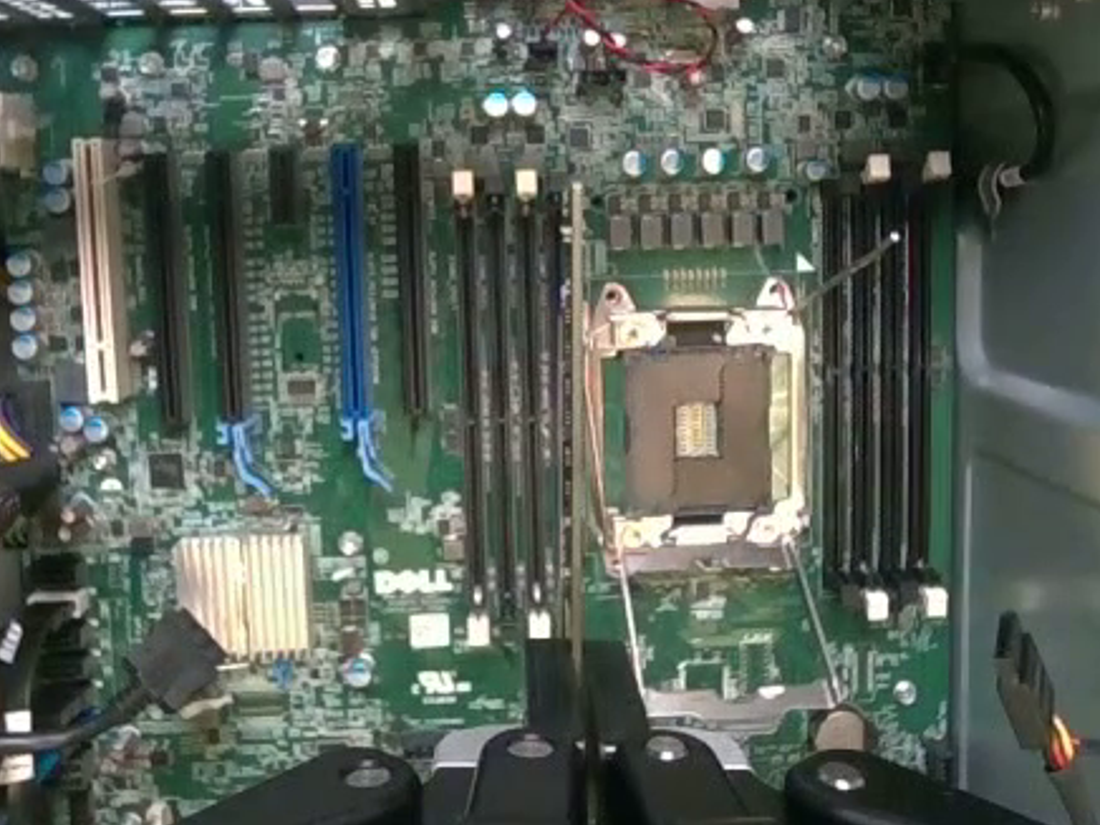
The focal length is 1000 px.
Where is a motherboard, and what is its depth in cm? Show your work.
Position in the image: (450, 336)
Edges: (53, 431), (950, 373)
Apparent size = sqrt((950 - 53)^2 + (431 - 373)^2) = 899 px
Physical size ≈ 30.9 cm
Depth = focal length * physical size / apparent size = 1000 * 30.9 / 899 = 34.4 cm
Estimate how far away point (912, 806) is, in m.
0.094
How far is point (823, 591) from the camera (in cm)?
35.3
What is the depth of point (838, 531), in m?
0.349
